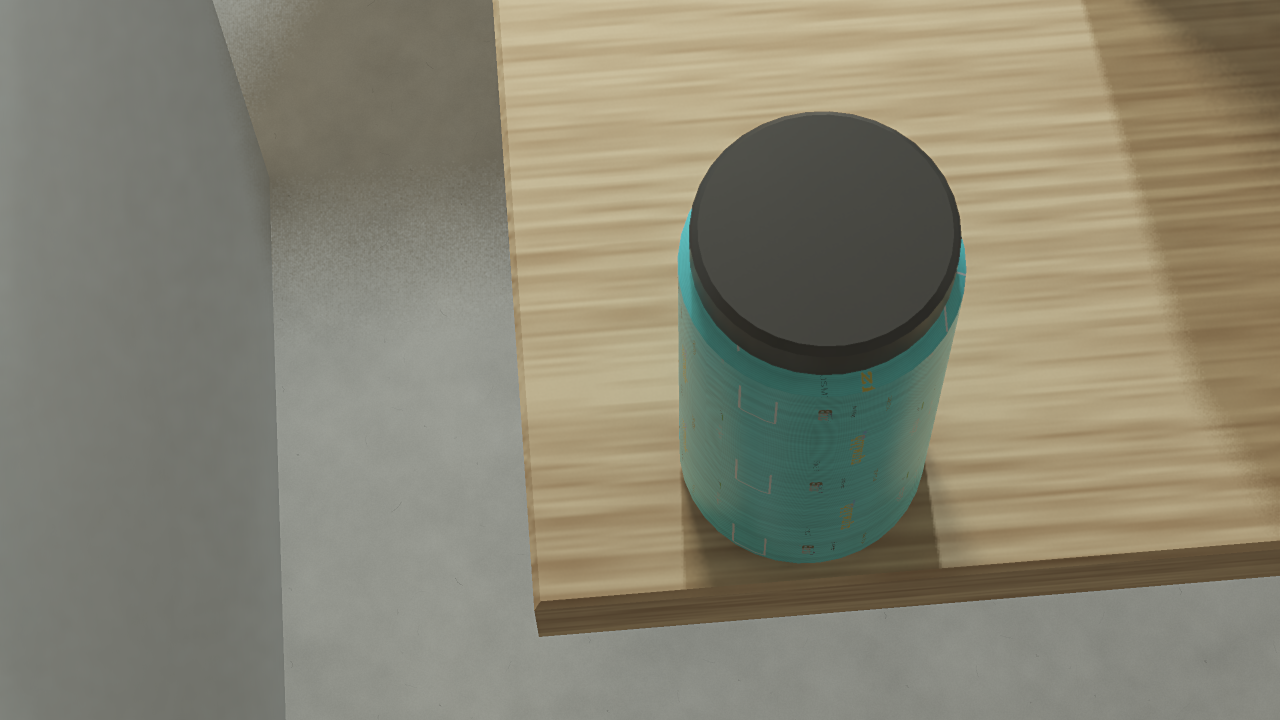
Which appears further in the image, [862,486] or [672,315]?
[672,315]

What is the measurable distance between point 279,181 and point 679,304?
104.6 centimetres

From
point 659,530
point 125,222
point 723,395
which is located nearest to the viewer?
point 723,395

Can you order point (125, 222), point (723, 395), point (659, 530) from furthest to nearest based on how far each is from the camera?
point (125, 222)
point (659, 530)
point (723, 395)

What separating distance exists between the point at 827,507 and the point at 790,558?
44 mm

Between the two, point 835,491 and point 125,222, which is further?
point 125,222

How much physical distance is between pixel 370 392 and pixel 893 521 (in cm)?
89.8

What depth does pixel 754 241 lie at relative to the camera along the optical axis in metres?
0.642

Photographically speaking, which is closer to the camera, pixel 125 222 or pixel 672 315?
pixel 672 315

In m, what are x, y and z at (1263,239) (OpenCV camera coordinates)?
(0.188, -0.036, 0.808)

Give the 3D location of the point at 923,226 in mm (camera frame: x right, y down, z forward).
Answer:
(68, -32, 642)

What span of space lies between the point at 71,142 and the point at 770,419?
46.1 centimetres

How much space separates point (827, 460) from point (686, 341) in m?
0.049

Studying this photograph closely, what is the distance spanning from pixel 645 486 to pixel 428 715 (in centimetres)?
79.8

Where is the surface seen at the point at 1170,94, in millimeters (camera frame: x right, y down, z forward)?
(163, -82, 827)

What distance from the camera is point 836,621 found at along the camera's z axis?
1.568m

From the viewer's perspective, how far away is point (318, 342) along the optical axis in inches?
64.66

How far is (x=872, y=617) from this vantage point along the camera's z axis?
1.569 m

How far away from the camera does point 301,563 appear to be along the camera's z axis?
1587mm

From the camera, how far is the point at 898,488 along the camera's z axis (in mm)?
736

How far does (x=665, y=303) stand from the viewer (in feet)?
2.634

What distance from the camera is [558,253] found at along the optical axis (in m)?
0.810

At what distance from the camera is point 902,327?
633 mm
